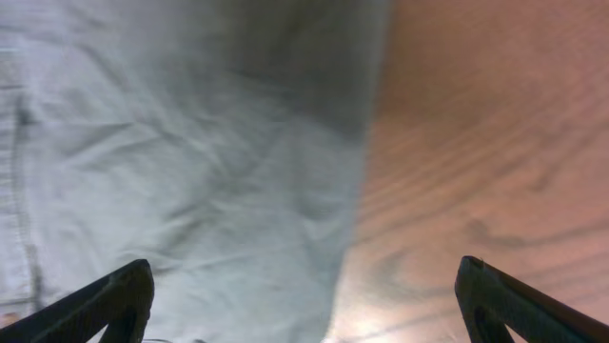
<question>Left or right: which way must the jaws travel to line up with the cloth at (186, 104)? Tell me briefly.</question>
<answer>Going by the photo, left.</answer>
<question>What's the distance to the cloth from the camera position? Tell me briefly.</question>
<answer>Around 19.8 centimeters.</answer>
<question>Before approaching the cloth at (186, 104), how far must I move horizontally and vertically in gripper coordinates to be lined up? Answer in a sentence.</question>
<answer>You'd move 7.5 centimeters to the left and 2.7 centimeters up.</answer>
